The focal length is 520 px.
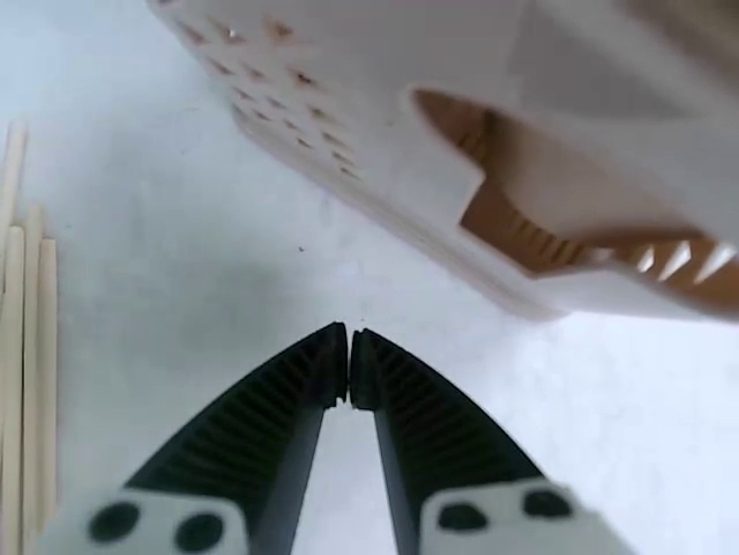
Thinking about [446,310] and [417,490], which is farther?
[446,310]

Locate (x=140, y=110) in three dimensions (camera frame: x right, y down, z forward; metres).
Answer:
(-0.084, -0.060, 0.198)

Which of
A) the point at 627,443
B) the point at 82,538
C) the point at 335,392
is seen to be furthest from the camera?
the point at 627,443

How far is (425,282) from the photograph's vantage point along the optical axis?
18.4 cm

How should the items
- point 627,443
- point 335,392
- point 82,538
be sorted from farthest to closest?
point 627,443 > point 335,392 > point 82,538

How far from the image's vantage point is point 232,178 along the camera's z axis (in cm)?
19.3

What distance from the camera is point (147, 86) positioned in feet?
0.653

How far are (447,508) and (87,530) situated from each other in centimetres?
4.9

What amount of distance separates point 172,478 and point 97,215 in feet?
0.471

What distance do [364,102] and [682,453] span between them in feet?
0.532

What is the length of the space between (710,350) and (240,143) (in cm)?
17.7

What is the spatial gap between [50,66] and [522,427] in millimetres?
220

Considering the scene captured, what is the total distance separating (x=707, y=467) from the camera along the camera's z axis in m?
0.171

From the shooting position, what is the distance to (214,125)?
0.641 feet

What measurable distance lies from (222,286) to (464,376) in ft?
0.300

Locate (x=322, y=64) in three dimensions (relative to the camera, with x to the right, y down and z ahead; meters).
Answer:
(-0.006, -0.031, 0.080)

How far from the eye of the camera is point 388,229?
0.607 ft

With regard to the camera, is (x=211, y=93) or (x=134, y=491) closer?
(x=134, y=491)

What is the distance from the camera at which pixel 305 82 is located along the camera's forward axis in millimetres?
94

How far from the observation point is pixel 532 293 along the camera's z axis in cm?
15.0

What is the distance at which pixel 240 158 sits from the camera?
0.634 ft

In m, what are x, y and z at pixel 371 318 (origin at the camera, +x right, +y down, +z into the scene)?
(0.003, 0.017, 0.184)

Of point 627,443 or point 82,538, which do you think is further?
point 627,443
